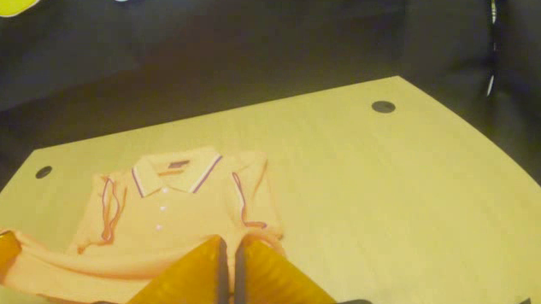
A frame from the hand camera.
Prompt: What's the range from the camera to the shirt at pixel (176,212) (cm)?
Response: 38.7 cm from the camera.

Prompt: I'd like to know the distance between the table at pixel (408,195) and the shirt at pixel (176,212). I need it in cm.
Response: Approximately 34.3 cm.

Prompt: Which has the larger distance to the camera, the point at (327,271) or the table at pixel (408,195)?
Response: Looks like the table at pixel (408,195).

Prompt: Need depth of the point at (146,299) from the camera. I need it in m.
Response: About 0.080 m.

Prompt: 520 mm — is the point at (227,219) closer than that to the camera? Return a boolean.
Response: True

